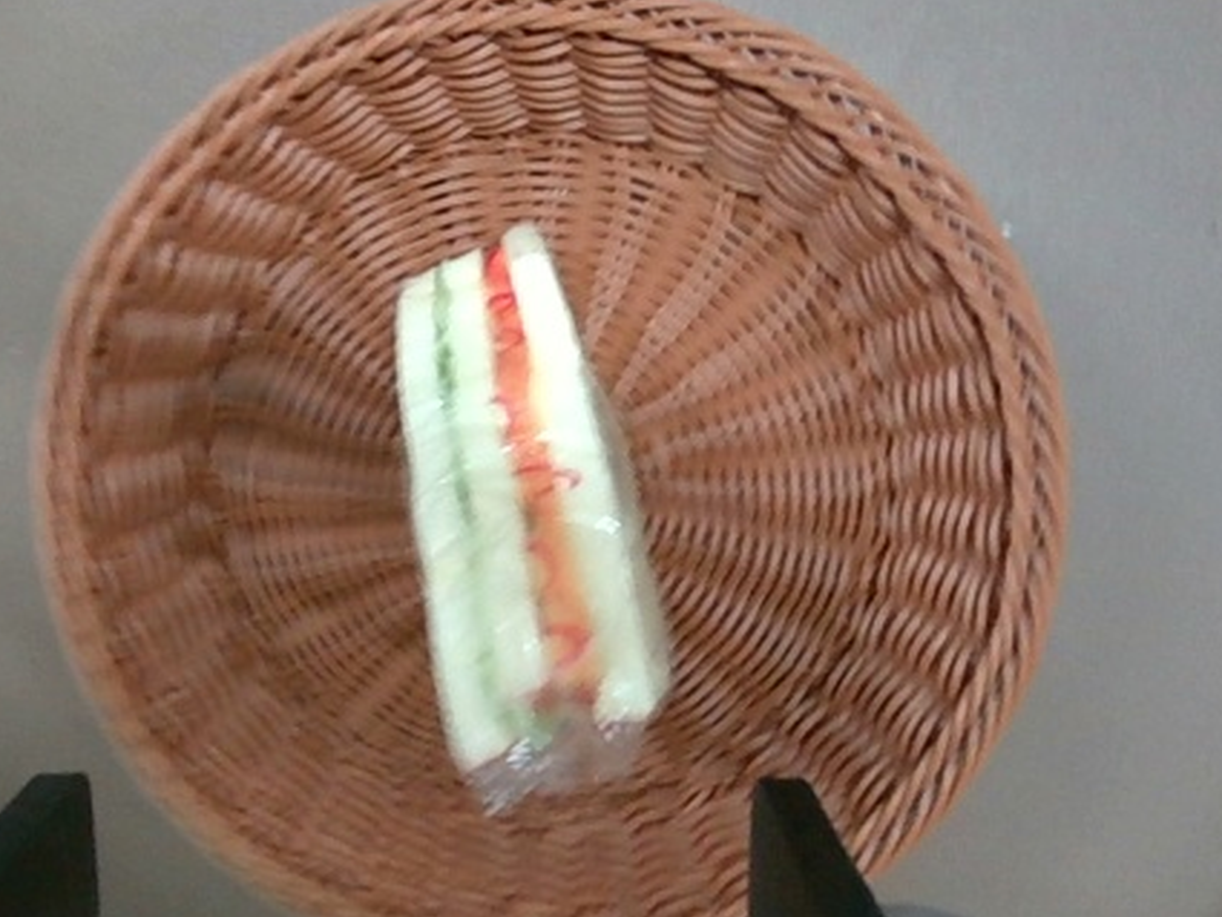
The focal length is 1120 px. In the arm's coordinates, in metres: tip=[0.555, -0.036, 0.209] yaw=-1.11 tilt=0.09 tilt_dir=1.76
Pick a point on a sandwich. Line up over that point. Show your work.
Sandwich: at (524, 524)
Spot straight below the gripper: (496, 599)
Error right in the picture ≈ 0.005 m
Error up in the picture ≈ 0.015 m
Picture right, in the arm's axes = (cos(yaw), sin(yaw)) = (cos(-1.11), sin(-1.11)) = (0.445, -0.896)
Picture up, in the arm's axes = (-sin(yaw), cos(yaw)) = (0.896, 0.445)
Move = error right × picture right + error up × picture up = 0.005 × (0.445, -0.896) + 0.015 × (0.896, 0.445) = (0.016, 0.002) m
New position = tip + move = (0.555, -0.036) + (0.016, 0.002) = (0.571, -0.034) m
Distance to move = √(0.016² + 0.002²) = 0.016 m
Lined up before moving (within 0.02 m)? 0.016 < 0.02, so yes
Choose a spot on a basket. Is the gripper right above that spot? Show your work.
Basket: at (162, 309)
Spot straight below the gripper: (496, 599)
Error right in the picture ≈ -0.108 m
Error up in the picture ≈ 0.067 m
Picture right, in the arm's axes = (cos(yaw), sin(yaw)) = (cos(-1.11), sin(-1.11)) = (0.445, -0.896)
Picture up, in the arm's axes = (-sin(yaw), cos(yaw)) = (0.896, 0.445)
Move = error right × picture right + error up × picture up = -0.108 × (0.445, -0.896) + 0.067 × (0.896, 0.445) = (0.012, 0.127) m
New position = tip + move = (0.555, -0.036) + (0.012, 0.127) = (0.567, 0.091) m
Distance to move = √(0.012² + 0.127²) = 0.128 m
Lined up (within 0.02 m)? 0.128 ≥ 0.02, so no
